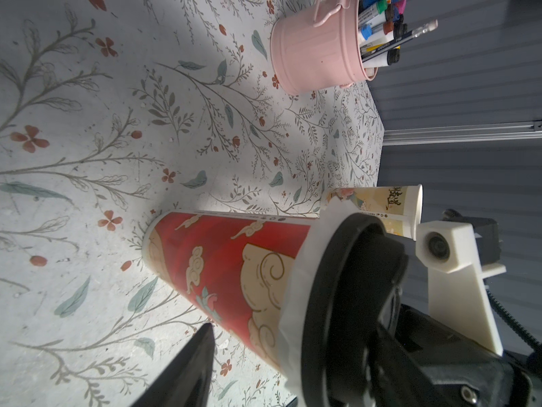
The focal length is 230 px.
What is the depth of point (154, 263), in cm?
17.6
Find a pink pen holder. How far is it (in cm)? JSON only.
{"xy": [313, 40], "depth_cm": 26.2}
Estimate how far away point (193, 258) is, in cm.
13.7
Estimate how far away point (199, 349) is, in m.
0.080
